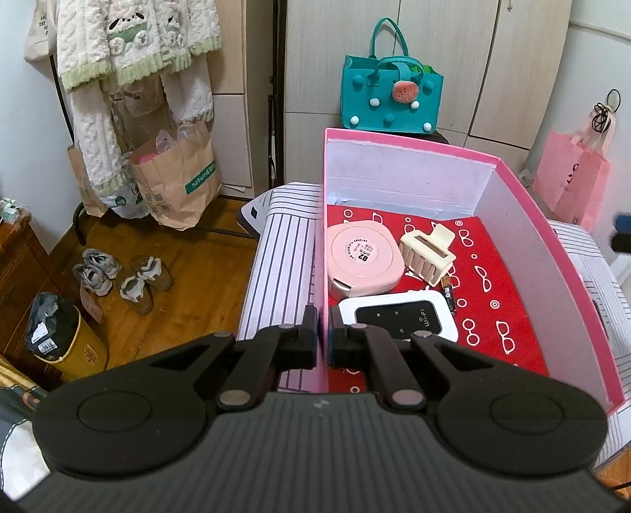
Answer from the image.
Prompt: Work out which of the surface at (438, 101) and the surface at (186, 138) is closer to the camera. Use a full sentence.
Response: From the camera's viewpoint, the closer of the surface at (438, 101) and the surface at (186, 138) is the surface at (438, 101).

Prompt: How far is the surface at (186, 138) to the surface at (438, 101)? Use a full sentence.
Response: The actual distance between the surface at (186, 138) and the surface at (438, 101) is close to 85.3 cm.

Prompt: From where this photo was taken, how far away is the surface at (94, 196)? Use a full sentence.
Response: From the viewpoint of this photo, the surface at (94, 196) is 99.1 cm away.

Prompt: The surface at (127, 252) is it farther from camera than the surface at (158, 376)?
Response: Yes.

